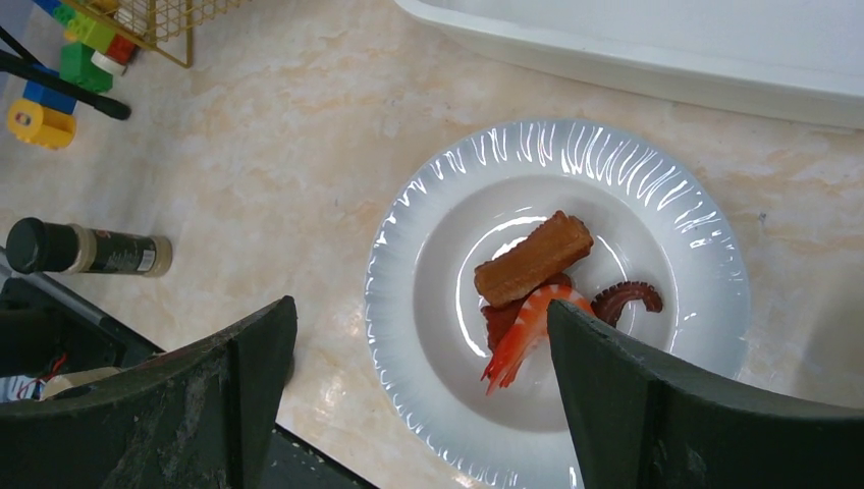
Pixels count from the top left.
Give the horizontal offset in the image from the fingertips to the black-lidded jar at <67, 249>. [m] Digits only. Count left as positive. +0.267
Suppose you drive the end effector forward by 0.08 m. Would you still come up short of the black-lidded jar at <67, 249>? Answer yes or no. yes
